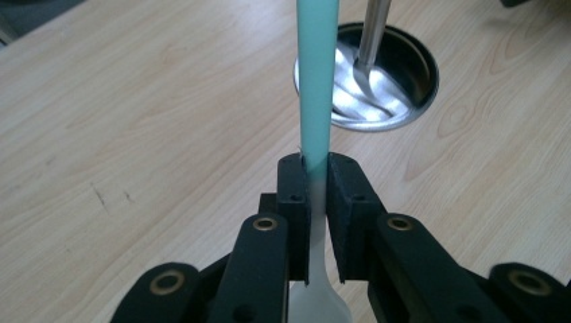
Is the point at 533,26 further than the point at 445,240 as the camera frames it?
Yes

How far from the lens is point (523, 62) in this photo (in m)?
0.29

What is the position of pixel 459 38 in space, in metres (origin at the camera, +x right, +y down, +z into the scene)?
(0.190, -0.135, 0.317)

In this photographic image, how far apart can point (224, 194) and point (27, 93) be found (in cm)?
27.7

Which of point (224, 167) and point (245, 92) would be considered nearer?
point (224, 167)

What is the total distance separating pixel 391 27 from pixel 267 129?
0.18 m

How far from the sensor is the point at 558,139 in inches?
10.09

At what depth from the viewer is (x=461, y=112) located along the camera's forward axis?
27.6 cm

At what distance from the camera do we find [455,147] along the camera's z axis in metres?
0.26

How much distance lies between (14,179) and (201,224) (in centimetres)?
20.1

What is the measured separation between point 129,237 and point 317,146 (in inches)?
8.77

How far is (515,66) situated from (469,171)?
0.448 feet

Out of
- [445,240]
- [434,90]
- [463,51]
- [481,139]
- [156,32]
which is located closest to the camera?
[445,240]

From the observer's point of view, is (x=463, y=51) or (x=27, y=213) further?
(x=463, y=51)

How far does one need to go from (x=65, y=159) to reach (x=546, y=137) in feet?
1.49

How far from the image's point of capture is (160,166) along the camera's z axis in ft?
0.91

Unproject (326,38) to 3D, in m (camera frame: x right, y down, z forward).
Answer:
(0.011, -0.032, 0.076)

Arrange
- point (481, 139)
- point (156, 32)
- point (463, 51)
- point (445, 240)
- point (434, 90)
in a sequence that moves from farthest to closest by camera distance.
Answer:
point (156, 32)
point (463, 51)
point (434, 90)
point (481, 139)
point (445, 240)

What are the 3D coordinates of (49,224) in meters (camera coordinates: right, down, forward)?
(-0.213, 0.056, 0.261)

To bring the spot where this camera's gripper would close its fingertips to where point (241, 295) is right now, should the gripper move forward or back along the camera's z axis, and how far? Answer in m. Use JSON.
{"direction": "back", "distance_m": 0.063}

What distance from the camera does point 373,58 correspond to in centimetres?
28.2

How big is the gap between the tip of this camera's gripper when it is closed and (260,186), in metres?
0.15

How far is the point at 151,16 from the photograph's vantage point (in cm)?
37.6

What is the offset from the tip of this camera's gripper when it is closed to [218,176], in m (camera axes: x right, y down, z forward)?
(-0.071, 0.006, 0.154)

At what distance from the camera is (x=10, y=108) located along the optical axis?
1.071ft

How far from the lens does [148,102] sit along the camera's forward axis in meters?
0.31

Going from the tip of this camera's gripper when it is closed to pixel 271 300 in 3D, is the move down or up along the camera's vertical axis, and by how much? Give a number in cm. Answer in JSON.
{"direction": "down", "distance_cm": 1.6}
